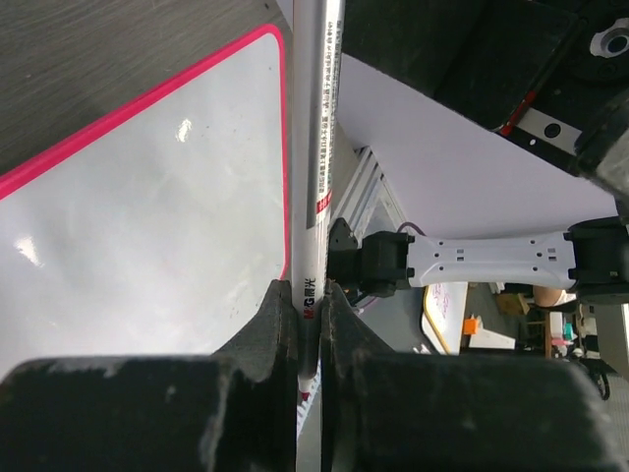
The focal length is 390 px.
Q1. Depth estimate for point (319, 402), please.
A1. About 56.9 cm from the camera.

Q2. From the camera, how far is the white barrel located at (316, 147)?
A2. I'd say 8.9 cm.

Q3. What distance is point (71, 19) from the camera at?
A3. 34.8 cm from the camera.

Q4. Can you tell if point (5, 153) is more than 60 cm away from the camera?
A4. no

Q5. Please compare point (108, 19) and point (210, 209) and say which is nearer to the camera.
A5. Point (210, 209) is nearer.

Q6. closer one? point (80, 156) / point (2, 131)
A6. Pretty sure it's point (80, 156).

